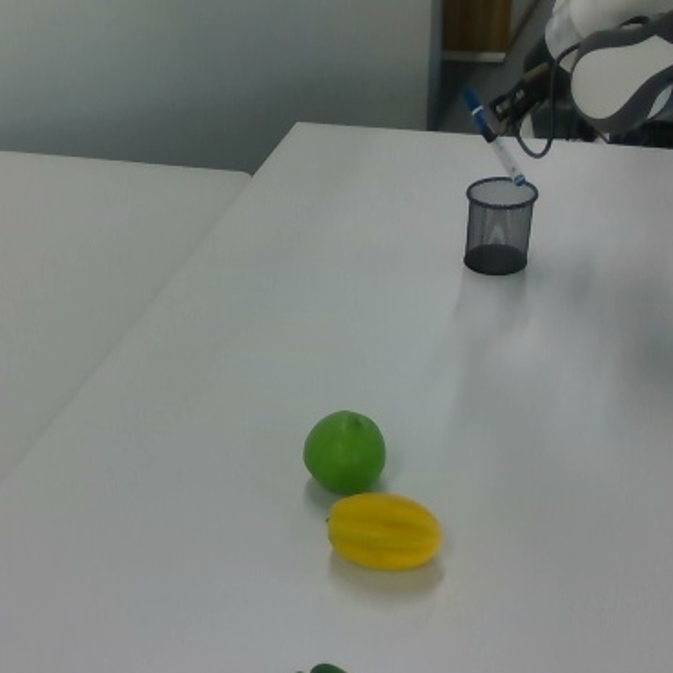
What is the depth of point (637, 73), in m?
1.071
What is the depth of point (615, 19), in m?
1.161
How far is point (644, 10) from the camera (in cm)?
113.9
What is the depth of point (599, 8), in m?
1.167
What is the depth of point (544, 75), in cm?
127.4
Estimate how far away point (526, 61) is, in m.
1.295
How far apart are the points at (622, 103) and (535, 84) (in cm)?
21.4
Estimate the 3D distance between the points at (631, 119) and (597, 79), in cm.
5.3
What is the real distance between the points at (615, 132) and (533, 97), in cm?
20.8
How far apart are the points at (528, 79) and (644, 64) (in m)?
0.244
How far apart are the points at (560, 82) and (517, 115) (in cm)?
9.3
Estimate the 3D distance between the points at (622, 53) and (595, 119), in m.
0.071
